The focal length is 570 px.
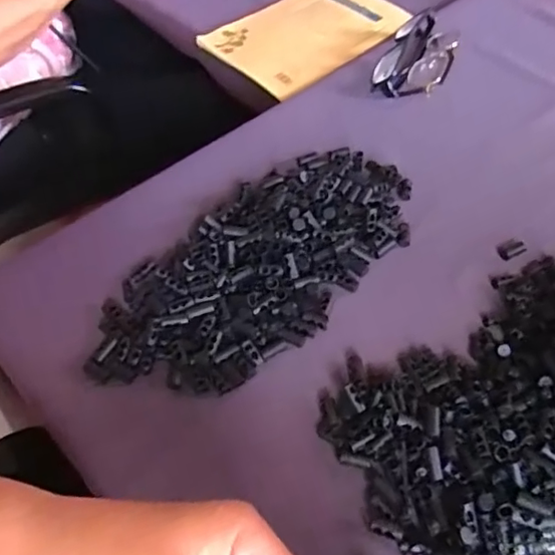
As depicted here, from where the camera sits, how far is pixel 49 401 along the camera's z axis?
1.229 feet

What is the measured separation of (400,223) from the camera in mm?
449

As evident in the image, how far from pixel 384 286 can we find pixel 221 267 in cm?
12.0

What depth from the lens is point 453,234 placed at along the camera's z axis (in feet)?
1.50

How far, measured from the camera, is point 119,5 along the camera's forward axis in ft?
2.44

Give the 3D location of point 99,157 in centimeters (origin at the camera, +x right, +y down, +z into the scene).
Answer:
(-22.9, -15.5, 73.9)

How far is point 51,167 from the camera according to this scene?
737 mm

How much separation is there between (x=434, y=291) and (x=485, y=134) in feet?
0.67

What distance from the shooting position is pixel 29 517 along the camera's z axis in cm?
22.5

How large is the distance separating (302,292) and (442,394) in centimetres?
11.4

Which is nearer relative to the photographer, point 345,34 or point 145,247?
point 145,247

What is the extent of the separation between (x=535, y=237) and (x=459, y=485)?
0.22 meters

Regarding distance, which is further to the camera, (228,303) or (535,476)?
(228,303)

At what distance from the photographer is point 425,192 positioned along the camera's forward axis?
486 millimetres

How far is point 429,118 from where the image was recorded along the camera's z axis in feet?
1.78

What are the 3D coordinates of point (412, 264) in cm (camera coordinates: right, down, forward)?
(10.2, -1.0, 43.0)

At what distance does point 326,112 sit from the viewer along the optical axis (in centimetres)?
53.4

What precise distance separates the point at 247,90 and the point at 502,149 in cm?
33.8

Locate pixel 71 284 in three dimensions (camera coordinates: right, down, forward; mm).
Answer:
(-148, 5, 412)

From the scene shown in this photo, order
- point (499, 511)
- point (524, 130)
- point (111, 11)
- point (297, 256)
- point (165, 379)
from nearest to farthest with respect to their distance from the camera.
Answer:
1. point (499, 511)
2. point (165, 379)
3. point (297, 256)
4. point (524, 130)
5. point (111, 11)

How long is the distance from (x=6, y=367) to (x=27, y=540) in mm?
189

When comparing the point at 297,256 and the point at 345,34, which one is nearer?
the point at 297,256

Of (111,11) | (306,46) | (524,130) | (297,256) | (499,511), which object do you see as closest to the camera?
(499,511)
